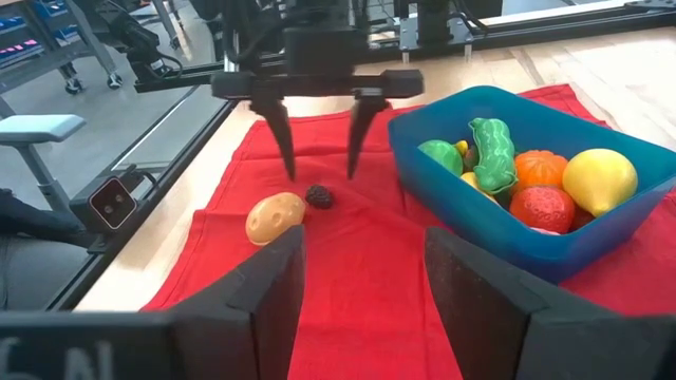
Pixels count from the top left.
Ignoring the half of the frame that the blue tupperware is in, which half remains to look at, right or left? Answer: Left
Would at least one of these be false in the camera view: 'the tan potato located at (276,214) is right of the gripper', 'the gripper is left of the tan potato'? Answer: Yes
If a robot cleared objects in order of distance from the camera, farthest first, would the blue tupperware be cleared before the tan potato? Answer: No
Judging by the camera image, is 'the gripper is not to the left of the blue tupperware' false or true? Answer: False
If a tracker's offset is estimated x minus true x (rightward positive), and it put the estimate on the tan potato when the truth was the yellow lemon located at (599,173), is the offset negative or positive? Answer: Negative
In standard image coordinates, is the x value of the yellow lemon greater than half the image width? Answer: Yes
